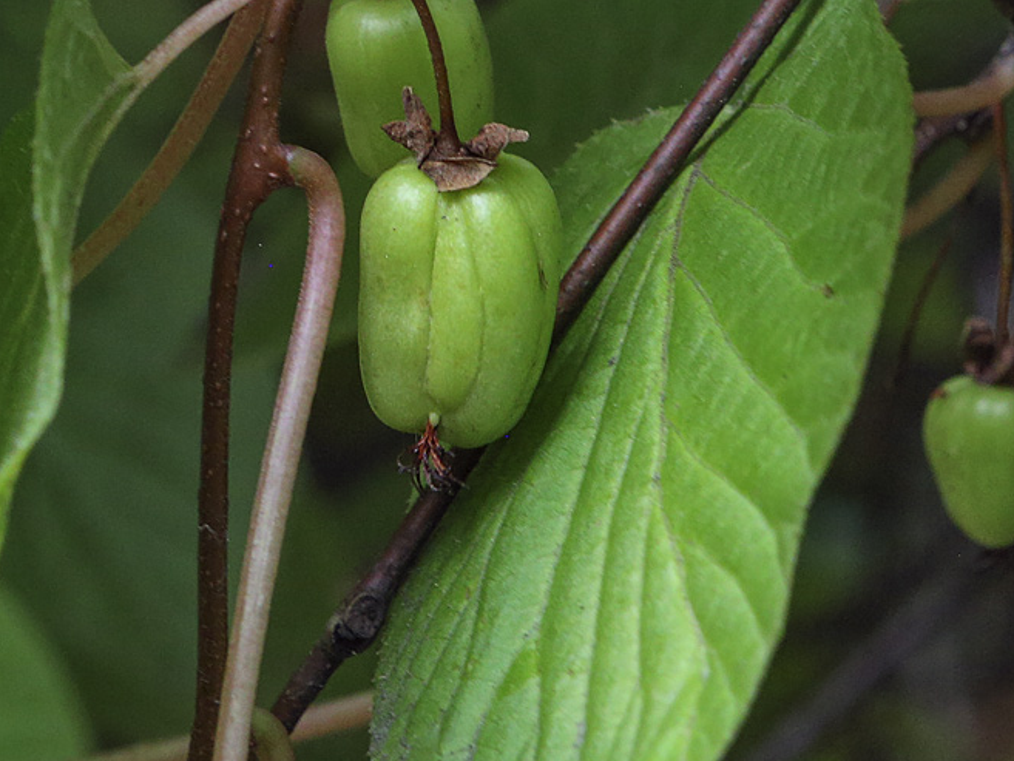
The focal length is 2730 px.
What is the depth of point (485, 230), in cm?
20.8
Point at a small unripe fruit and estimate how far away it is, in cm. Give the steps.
Location: (457, 298)
Opposite edges: (442, 443), (502, 156)
Size in the image = √((502 − 442)² + (443 − 156)²) = 293 px
Real size ≈ 2.2 cm
Depth = focal length × real size / size in the image = 2730 × 2.2 / 293 = 20.5 cm
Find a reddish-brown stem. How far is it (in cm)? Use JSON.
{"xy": [571, 300], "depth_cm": 22.2}
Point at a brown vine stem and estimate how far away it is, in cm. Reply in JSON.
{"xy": [219, 315], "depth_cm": 21.4}
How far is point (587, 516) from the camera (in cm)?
20.5
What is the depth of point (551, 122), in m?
0.291
